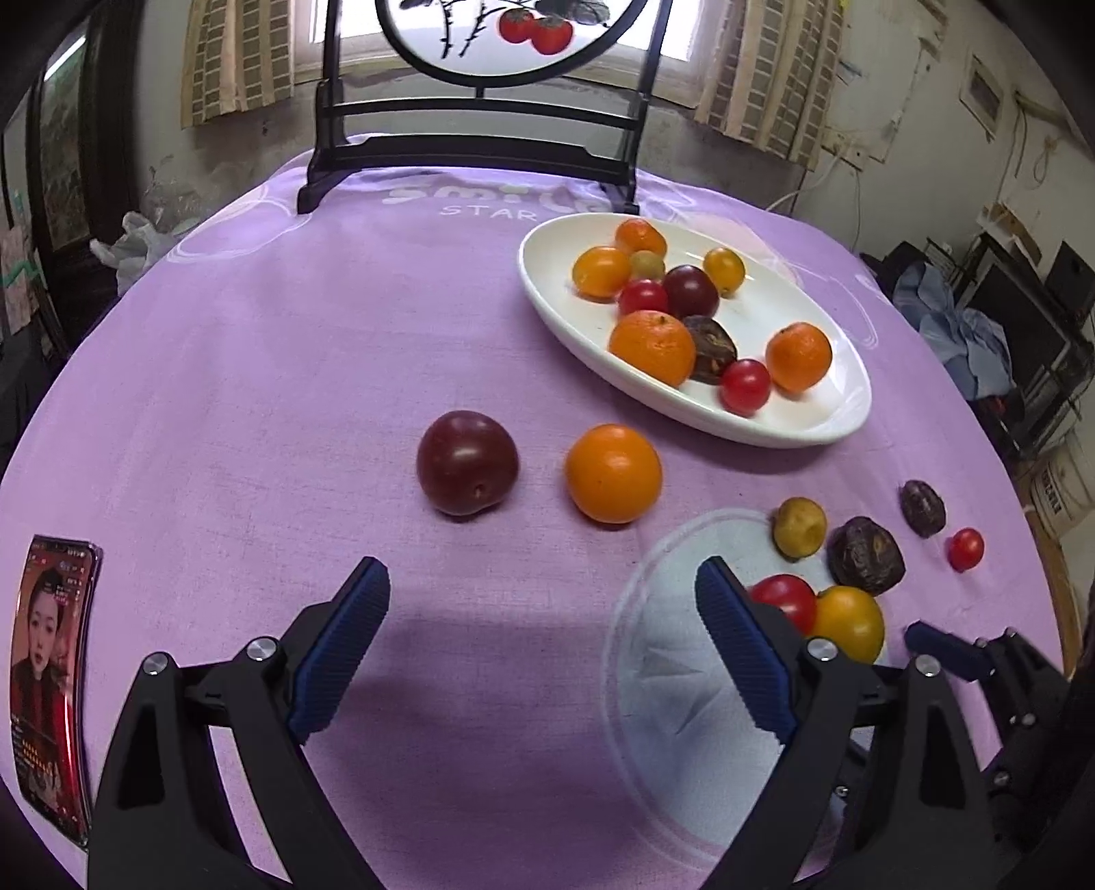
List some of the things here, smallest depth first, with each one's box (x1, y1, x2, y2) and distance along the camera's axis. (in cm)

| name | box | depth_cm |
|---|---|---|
| red cherry tomato | [749, 574, 817, 635] | 13.2 |
| dark brown dried fruit | [828, 516, 905, 596] | 15.2 |
| red cherry tomato | [719, 359, 772, 416] | 19.7 |
| dark brown dried fruit | [682, 315, 737, 385] | 21.2 |
| red cherry tomato | [618, 279, 669, 316] | 22.8 |
| yellow cherry tomato | [704, 247, 746, 296] | 29.0 |
| white oval plate | [519, 213, 872, 448] | 30.6 |
| black decorative stand | [298, 0, 672, 214] | 35.1 |

